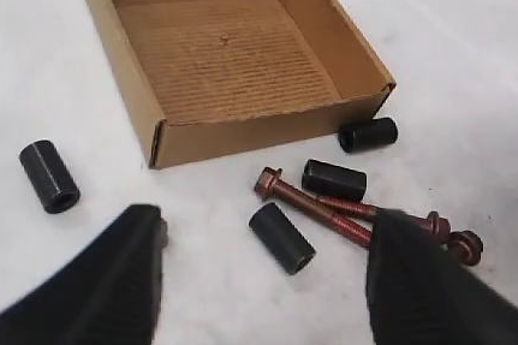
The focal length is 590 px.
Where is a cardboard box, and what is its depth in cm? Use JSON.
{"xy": [233, 137], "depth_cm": 32.7}
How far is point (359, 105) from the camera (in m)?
0.357
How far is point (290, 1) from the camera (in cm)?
44.4
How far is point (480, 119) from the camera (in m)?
0.425
